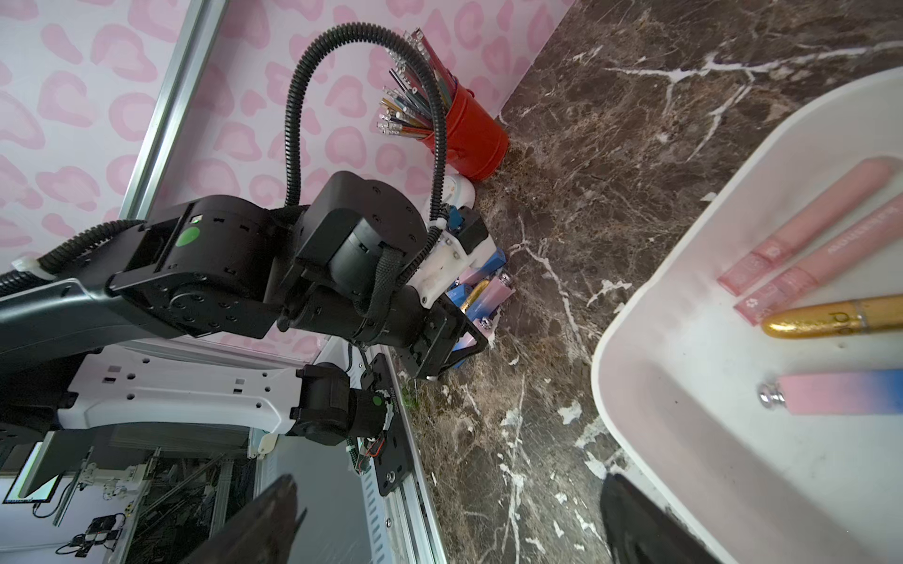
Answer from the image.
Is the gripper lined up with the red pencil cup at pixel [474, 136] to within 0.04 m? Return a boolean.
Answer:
False
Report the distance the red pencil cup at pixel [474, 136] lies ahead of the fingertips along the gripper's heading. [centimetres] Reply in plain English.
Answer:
The gripper's remaining advance to be level with the red pencil cup at pixel [474, 136] is 43.8 cm.
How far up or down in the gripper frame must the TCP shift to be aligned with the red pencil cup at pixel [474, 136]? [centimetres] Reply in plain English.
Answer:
In the gripper's frame, the vertical correction needed to align with the red pencil cup at pixel [474, 136] is 6.0 cm up.
